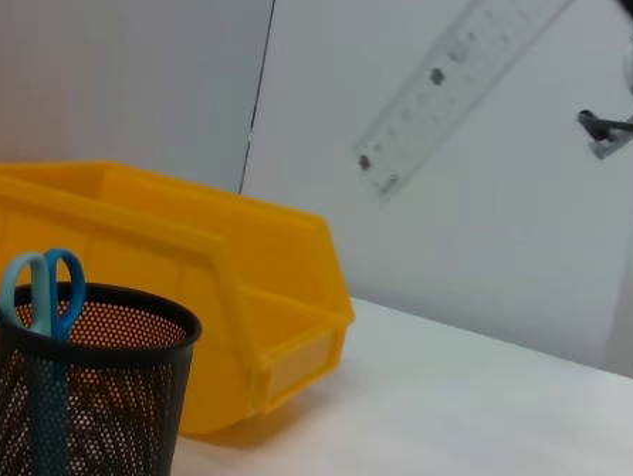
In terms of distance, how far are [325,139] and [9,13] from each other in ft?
1.33

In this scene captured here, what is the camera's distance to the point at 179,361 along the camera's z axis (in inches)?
13.34

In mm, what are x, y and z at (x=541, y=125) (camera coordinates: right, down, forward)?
(216, -108, 827)

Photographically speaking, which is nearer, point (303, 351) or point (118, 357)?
point (118, 357)

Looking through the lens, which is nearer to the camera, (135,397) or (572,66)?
(135,397)

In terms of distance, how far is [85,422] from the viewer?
32.5cm

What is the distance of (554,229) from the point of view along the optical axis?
0.84 metres

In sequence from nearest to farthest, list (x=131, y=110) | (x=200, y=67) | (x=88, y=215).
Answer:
(x=88, y=215) < (x=131, y=110) < (x=200, y=67)

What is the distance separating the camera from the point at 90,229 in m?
0.49

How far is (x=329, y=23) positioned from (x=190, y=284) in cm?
48.4

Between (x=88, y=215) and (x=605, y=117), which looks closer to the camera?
(x=88, y=215)

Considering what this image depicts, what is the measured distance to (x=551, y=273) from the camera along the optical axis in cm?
84.1

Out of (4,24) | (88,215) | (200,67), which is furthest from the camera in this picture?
(200,67)

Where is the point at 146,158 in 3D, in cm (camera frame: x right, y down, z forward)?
(-14.6, -6.9, 74.4)

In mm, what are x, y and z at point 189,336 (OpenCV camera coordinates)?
(-54, 42, 369)

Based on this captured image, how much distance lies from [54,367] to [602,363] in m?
0.64

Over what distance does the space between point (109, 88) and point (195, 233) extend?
0.840 feet

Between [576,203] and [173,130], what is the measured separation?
386 millimetres

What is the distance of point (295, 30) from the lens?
0.89 meters

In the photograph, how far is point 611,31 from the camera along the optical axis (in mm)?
797

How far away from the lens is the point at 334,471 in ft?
1.61

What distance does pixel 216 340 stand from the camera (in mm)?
470

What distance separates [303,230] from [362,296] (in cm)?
33.7
